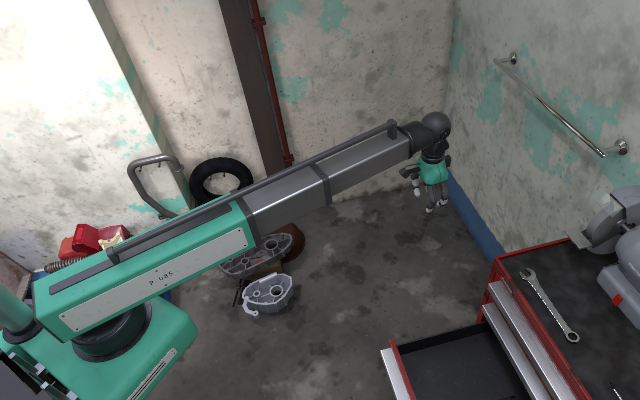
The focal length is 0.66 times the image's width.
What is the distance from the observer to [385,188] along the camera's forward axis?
8.798 feet

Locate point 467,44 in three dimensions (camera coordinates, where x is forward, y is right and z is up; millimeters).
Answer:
(1928, 669, 706)

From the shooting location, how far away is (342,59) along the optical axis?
2019mm

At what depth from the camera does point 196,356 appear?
2065 mm

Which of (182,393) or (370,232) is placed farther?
(370,232)

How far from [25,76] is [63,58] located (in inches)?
6.41

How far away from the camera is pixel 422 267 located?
7.454 feet

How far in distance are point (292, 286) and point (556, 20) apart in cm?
157.7

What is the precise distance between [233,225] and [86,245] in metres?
1.472

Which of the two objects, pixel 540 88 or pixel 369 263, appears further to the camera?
pixel 369 263

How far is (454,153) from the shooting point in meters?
2.355

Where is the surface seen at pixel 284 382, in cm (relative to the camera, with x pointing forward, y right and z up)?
(192.6, -16.1, -82.7)

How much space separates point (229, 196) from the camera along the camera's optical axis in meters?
0.831

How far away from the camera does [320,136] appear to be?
2.297 m

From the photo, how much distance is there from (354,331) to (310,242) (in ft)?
2.023

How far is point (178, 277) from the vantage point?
82.6 cm

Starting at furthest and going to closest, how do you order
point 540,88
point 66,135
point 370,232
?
point 370,232, point 66,135, point 540,88

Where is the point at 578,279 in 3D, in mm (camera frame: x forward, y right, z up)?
(1056, 643, -198)

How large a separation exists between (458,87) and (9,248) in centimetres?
237.4

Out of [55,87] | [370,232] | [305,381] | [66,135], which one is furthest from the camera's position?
[370,232]

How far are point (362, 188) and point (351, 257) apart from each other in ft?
1.578

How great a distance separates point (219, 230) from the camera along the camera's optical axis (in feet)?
2.666

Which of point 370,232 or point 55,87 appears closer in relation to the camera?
point 55,87
